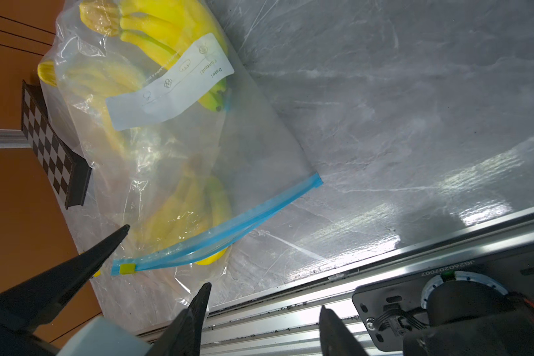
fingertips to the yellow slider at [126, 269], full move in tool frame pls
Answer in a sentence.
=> The gripper should go 12.6 cm to the left, 6.7 cm down and 9.7 cm forward.
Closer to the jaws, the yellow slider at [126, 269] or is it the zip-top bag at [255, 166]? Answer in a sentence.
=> I'd say the yellow slider.
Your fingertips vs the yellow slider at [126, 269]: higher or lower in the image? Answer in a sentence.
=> The fingertips are lower in the image.
